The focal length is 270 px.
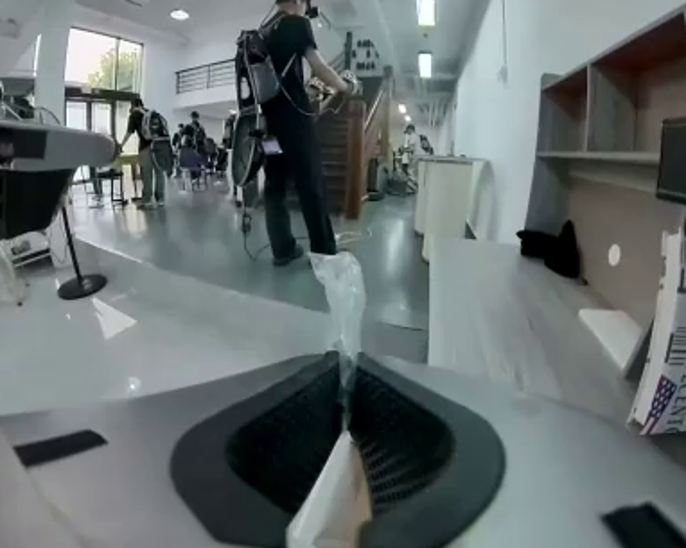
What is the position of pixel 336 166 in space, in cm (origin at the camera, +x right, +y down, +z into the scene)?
(-7.8, -127.0, 301.5)

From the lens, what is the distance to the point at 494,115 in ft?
5.439

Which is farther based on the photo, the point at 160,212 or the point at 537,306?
the point at 160,212

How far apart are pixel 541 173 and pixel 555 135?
134mm

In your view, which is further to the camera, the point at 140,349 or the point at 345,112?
the point at 345,112

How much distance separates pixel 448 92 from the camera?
151.08 inches

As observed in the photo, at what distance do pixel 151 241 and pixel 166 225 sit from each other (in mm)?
504

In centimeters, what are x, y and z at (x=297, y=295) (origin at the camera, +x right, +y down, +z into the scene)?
(-24.7, 11.9, 146.3)

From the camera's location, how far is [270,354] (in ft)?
4.721

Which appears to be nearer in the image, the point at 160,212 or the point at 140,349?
the point at 140,349

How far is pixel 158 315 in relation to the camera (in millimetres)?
1617

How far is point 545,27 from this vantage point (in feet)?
2.269

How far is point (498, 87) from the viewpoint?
1.508 m

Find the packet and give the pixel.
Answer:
(340,297)

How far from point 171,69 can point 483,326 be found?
21.712 ft

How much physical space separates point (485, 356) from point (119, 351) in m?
1.729

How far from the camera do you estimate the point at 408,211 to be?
3699 millimetres

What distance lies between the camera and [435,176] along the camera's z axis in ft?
5.552
